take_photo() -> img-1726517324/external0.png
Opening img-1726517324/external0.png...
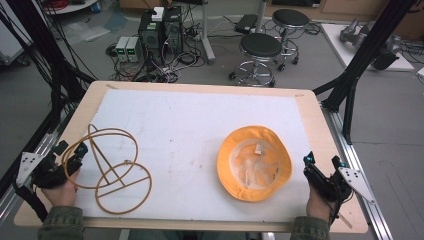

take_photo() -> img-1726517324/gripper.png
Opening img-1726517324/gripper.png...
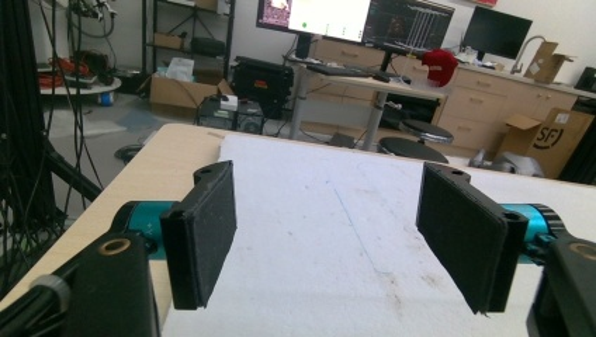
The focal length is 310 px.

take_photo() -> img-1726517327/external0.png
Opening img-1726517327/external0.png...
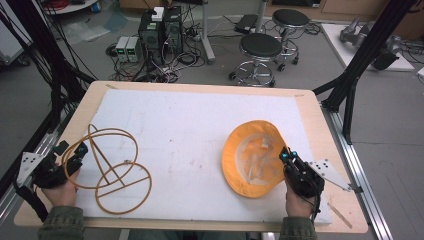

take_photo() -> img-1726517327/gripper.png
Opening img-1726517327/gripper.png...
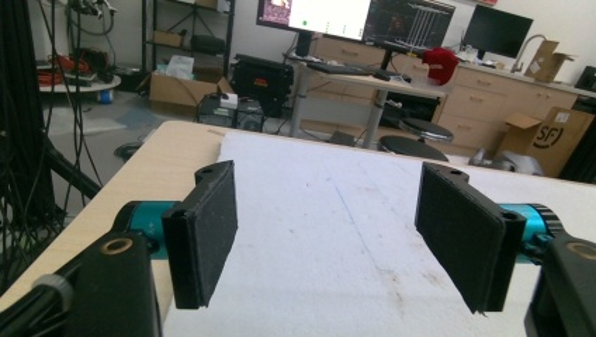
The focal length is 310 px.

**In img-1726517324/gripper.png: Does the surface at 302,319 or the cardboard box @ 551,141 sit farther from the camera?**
Probably the cardboard box @ 551,141.

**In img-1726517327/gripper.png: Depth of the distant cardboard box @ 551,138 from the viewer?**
Somewhere near 2.7 metres.

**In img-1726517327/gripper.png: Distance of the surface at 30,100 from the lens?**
0.9 metres from the camera.

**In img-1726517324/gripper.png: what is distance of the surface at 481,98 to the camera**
Approximately 3.0 metres.

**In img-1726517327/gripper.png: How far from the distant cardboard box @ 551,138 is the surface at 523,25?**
About 1.3 metres apart.

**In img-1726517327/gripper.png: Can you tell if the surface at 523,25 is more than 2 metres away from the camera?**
yes

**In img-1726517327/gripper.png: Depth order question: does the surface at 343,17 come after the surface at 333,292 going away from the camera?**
yes

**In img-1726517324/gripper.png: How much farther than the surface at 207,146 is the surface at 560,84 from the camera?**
2.6 metres farther.

